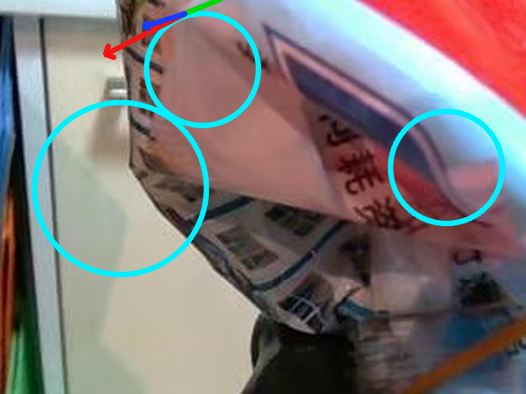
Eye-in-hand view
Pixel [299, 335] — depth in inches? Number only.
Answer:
3.1
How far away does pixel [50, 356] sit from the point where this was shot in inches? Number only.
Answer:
28.0
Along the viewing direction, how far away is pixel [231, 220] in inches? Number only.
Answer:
3.0
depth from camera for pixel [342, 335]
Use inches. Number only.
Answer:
3.0
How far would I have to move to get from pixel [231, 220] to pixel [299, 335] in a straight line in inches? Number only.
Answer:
0.6
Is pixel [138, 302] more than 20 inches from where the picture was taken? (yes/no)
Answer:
yes
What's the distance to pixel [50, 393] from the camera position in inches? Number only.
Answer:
28.7
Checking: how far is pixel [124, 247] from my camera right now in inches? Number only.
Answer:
26.7
